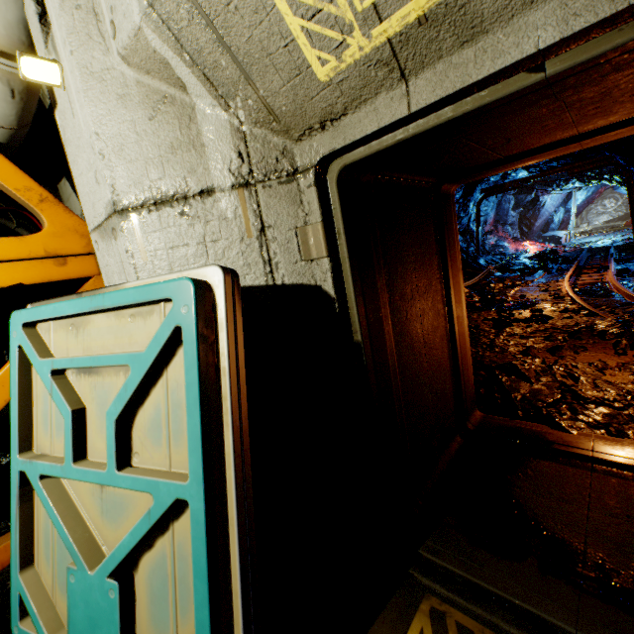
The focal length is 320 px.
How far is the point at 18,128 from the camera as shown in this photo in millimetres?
2570

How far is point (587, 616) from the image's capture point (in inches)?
58.7

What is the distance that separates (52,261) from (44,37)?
5.28 ft

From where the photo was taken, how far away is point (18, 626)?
1.78 metres

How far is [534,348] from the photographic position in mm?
4480

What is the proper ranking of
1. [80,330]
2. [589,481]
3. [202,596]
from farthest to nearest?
[589,481], [80,330], [202,596]

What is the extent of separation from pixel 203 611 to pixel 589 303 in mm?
7960

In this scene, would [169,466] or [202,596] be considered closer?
[202,596]

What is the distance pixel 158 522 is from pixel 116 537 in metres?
0.45

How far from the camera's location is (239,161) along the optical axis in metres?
1.73

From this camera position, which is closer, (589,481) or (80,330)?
(80,330)

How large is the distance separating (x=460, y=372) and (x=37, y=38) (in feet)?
13.1

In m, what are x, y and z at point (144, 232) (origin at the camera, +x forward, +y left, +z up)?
(1.84, 1.00, 0.49)

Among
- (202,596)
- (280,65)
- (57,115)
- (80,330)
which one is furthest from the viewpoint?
(57,115)

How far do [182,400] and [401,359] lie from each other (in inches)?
59.2

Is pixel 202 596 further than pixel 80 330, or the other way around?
pixel 80 330

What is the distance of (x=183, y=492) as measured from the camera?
1.32 meters

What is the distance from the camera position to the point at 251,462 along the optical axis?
156 cm

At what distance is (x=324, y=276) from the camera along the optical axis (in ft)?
5.84

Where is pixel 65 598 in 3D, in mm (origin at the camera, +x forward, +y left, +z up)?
(1731, 1372, -1539)

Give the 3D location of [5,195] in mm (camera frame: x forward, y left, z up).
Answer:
(3789, 3724, 1451)

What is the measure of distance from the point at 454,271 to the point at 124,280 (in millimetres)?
2680

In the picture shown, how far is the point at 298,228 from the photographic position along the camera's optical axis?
176cm
